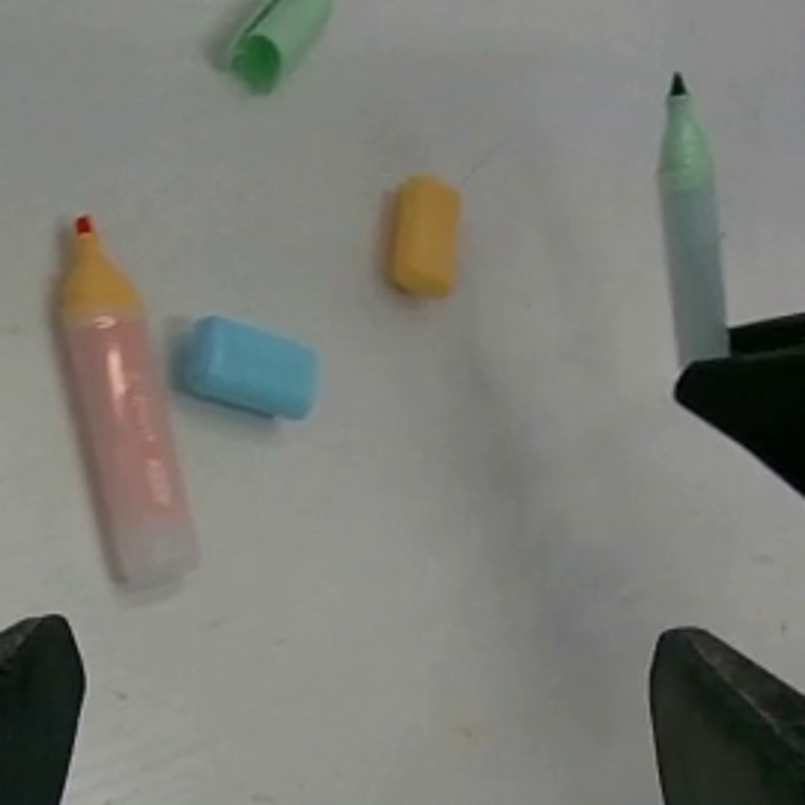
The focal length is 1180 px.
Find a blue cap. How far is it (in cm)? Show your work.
Pixel: (234, 365)
Edge pixels: (182, 349), (318, 386)
Apparent span = √((318 - 182)² + (386 - 349)²) = 141 px
Actual span ≈ 4.3 cm
Distance from the camera = focal length × actual span / apparent span = 1180 × 4.3 / 141 = 36.0 cm
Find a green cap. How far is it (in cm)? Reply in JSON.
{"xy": [293, 13], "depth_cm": 37.4}
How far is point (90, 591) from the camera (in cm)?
32.1
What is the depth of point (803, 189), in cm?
65.0
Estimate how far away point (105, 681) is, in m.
0.32
